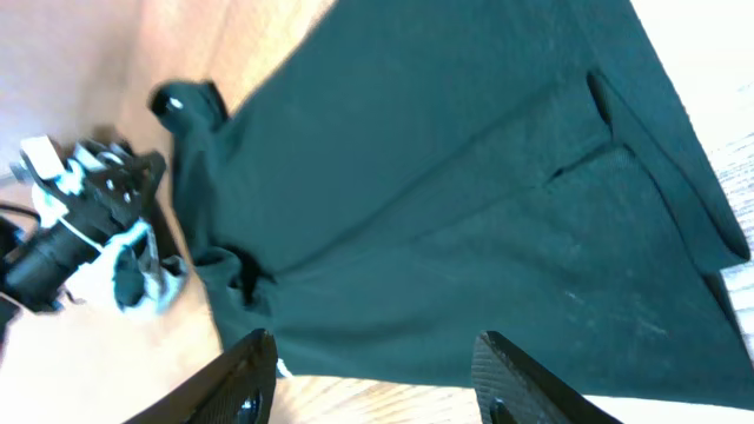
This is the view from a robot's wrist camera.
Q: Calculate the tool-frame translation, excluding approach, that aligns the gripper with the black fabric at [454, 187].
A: 2.2 inches right and 1.0 inches down
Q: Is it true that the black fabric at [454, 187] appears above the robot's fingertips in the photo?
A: yes
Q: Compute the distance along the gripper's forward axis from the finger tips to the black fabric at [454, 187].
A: approximately 7.1 inches
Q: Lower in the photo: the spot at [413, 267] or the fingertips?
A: the fingertips
